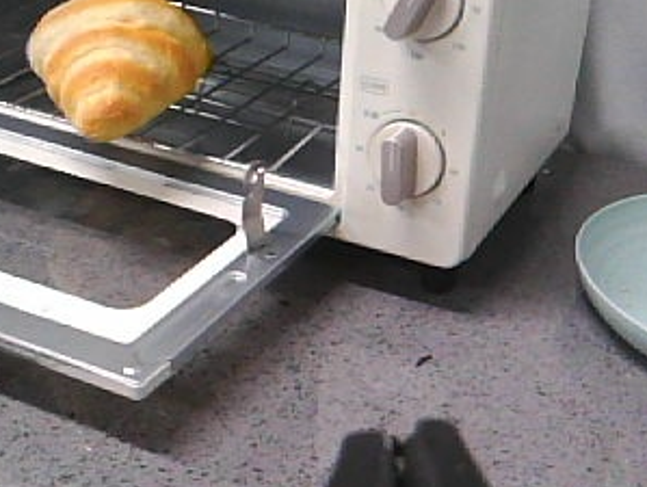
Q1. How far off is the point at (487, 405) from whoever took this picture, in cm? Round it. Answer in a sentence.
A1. From where the picture was taken, the point at (487, 405) is about 45 cm away.

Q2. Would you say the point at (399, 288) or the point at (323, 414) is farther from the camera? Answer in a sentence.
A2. Comparing the point at (323, 414) and the point at (399, 288), the more distant object is the point at (399, 288).

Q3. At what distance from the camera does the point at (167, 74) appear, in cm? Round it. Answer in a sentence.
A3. The point at (167, 74) sits 50 cm from the camera.

